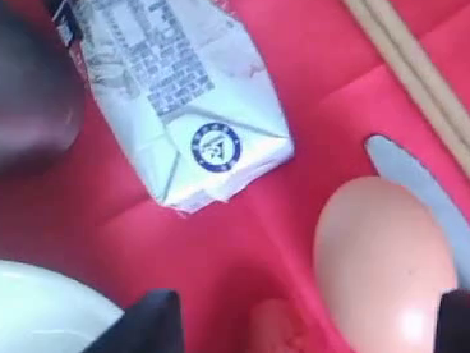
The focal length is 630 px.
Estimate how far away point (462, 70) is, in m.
0.215
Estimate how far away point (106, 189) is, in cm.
22.2
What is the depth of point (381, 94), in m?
0.218
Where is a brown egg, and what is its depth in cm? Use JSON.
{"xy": [383, 265], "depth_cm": 17.9}
